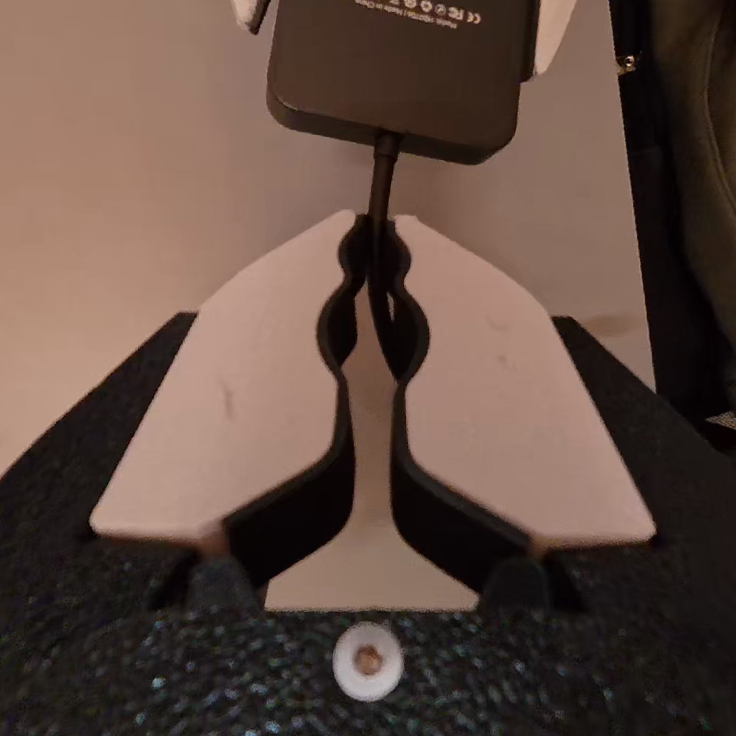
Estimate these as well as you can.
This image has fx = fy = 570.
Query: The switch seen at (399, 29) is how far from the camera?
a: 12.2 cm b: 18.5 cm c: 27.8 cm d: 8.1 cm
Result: a
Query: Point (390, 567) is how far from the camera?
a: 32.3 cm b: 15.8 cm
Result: a
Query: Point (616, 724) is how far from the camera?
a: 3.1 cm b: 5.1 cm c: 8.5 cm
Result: b
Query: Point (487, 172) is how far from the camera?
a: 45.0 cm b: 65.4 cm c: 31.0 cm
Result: c
